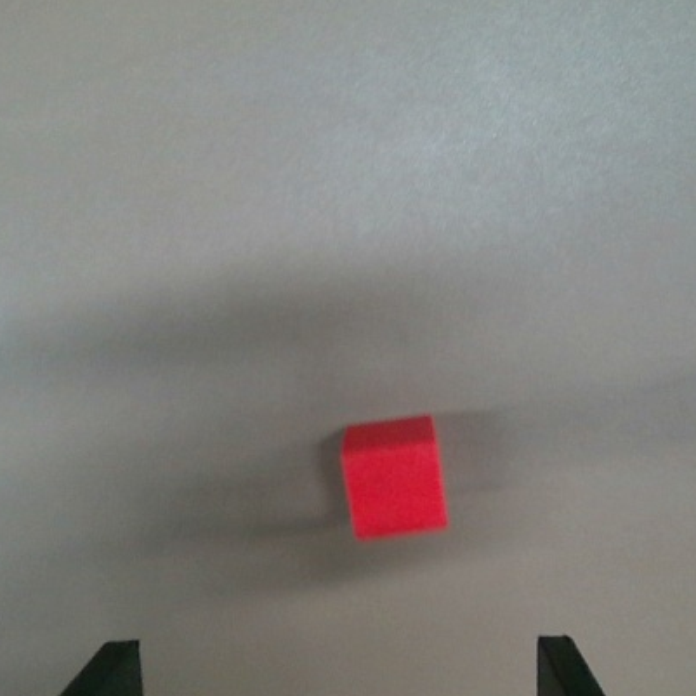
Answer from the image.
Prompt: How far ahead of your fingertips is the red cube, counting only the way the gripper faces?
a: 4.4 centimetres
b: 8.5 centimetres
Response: b: 8.5 centimetres

